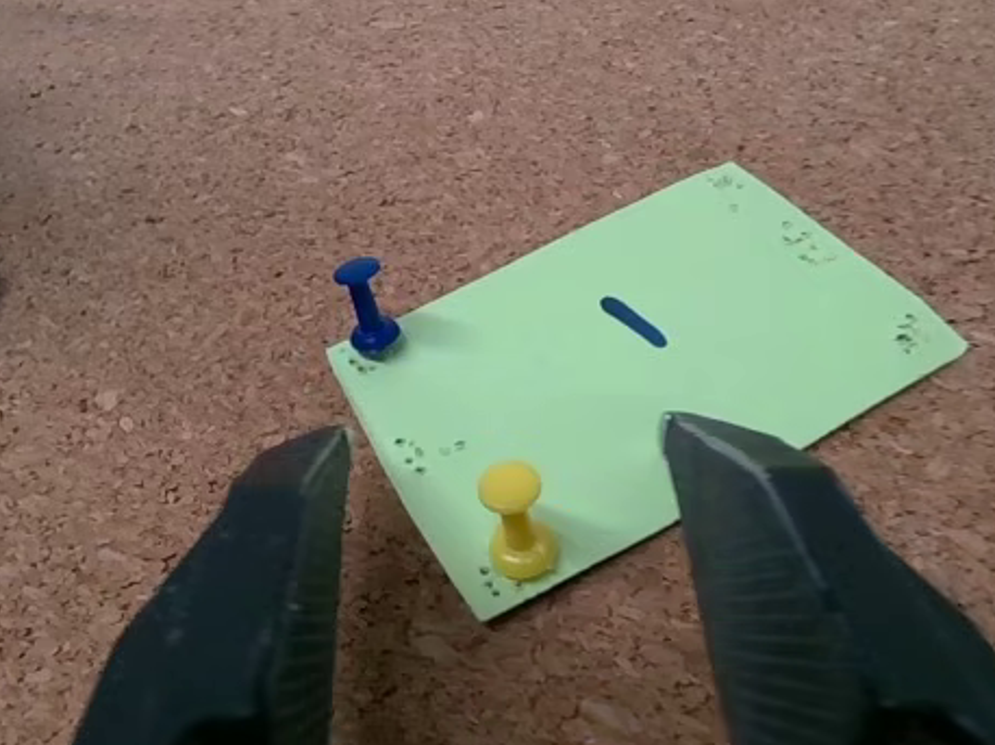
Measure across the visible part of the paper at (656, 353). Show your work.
Real span ≈ 7.4 cm
Edges: (398, 490), (850, 252)
Span in the image = √((850 - 398)² + (490 - 252)²) = 511 px
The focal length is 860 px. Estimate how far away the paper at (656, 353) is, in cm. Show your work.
Distance = focal length · real span / span in the image = 860 · 7.4 / 511 = 12.5 cm
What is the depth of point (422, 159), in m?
0.159
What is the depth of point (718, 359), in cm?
11.7
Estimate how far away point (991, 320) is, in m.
0.113
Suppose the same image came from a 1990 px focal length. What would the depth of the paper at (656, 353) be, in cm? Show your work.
Distance = focal length · real span / span in the image = 1990 · 7.4 / 511 = 28.8 cm
